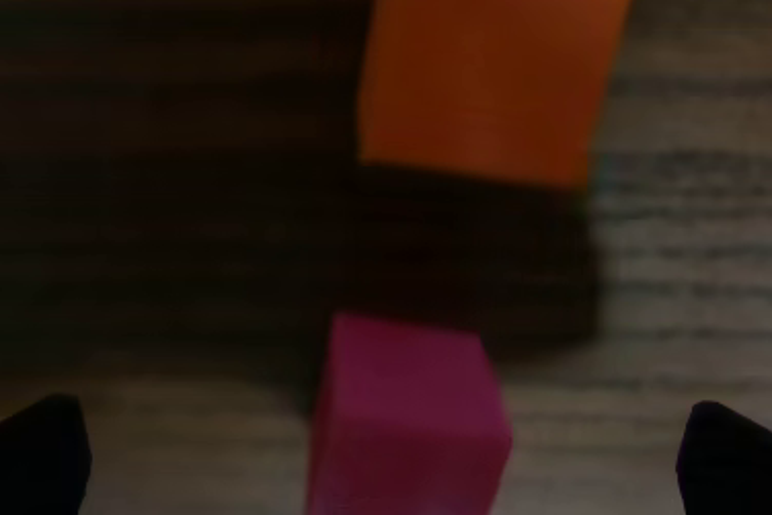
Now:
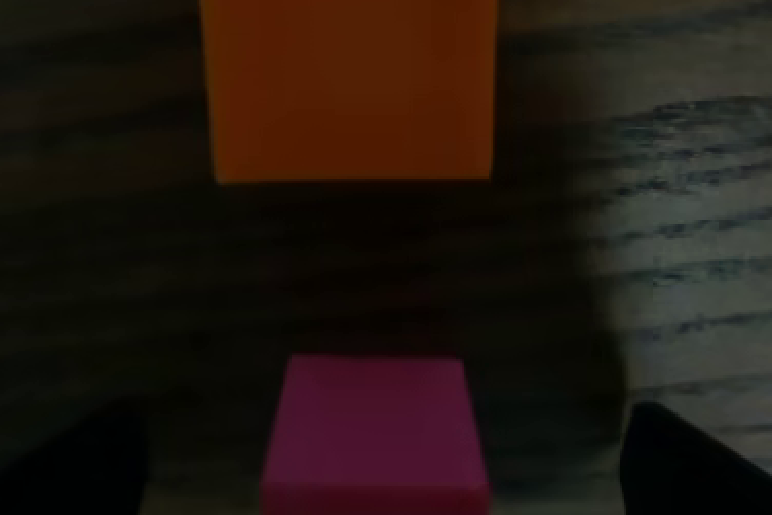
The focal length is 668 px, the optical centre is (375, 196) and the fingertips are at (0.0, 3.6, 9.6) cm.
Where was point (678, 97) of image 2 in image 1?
[694, 145]
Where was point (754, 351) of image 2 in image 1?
[714, 360]
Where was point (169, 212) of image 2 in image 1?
[254, 173]
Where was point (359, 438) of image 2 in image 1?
[406, 389]
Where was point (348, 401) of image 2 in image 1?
[391, 357]
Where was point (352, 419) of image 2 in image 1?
[397, 373]
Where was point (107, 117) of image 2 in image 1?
[218, 84]
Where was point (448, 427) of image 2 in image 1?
[477, 389]
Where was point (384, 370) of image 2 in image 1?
[417, 336]
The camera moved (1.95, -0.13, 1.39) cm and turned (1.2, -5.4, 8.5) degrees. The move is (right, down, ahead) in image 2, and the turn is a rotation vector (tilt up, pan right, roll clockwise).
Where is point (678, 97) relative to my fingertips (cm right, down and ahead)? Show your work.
In image 1: (694, 145)
Lens distortion: small
With the camera's turn undone = (694, 145) rotated by (-1.2, 5.4, -8.5) degrees = (763, 103)
Parallax in x = 763 − 678 = 85 px
Pixels from centre = 763 − 375 = 388 px
Depth = (focal length × move right − pixels from centre × move ahead) ÷ parallax = (668 × 1.95 − 388 × 1.39) ÷ 85 = (1302.6 − 539.32) ÷ 85 = 763.28 ÷ 85 = 9.0 cm
Right of the camera = (x − centre x) × depth ÷ focal length = (678 − 375) × 9.0 ÷ 668 = 4.1 cm
Down from the camera = (y − centre y) × depth ÷ focal length = (97 − 196) × 9.0 ÷ 668 = -1.3 cm
From the fingertips = (right, down, depth) − fingertips = (4.1, -1.3, 9.0) − (0.0, 3.6, 9.6) = (4.1, -4.9, -0.6) cm
Between the fingers? no
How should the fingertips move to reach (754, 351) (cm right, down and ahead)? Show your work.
In image 1: (714, 360)
Lens distortion: small
With the camera's turn undone = (714, 360) rotated by (-1.2, 5.4, -8.5) degrees = (823, 325)
Parallax in x = 823 − 754 = 69 px
Pixels from centre = 823 − 375 = 448 px
Depth = (focal length × move right − pixels from centre × move ahead) ÷ parallax = (668 × 1.95 − 448 × 1.39) ÷ 69 = (1302.6 − 622.72) ÷ 69 = 679.88 ÷ 69 = 9.9 cm
Right of the camera = (x − centre x) × depth ÷ focal length = (754 − 375) × 9.9 ÷ 668 = 5.6 cm
Down from the camera = (y − centre y) × depth ÷ focal length = (351 − 196) × 9.9 ÷ 668 = 2.3 cm
From the fingertips = (right, down, depth) − fingertips = (5.6, 2.3, 9.9) − (0.0, 3.6, 9.6) = (5.6, -1.3, 0.3) cm
Between the fingers? no
